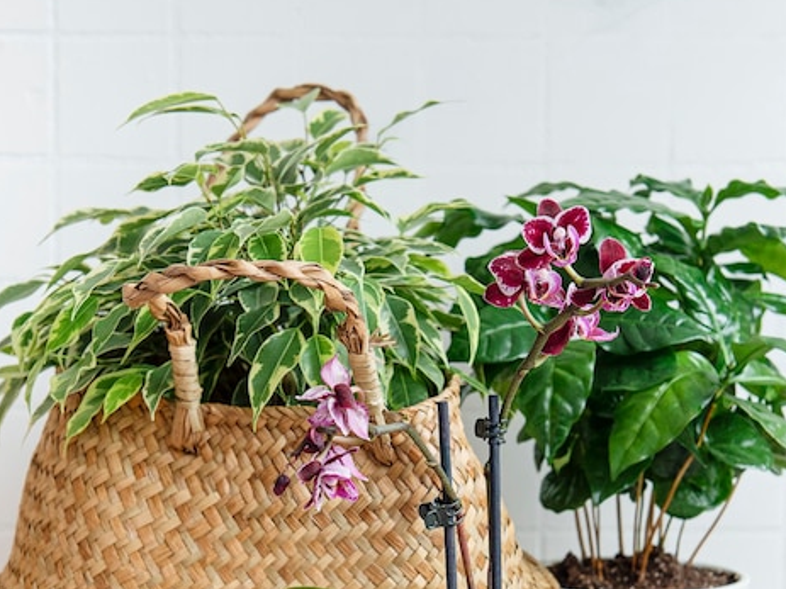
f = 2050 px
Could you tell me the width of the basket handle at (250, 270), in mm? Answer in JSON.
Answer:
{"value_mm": 137}
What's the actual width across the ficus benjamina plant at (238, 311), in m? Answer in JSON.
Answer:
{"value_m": 0.269}
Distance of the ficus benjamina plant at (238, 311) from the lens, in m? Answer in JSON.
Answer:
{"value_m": 1.235}
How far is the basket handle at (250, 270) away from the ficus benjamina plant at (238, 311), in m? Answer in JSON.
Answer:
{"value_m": 0.114}
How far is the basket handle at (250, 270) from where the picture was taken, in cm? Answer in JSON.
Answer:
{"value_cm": 112.3}
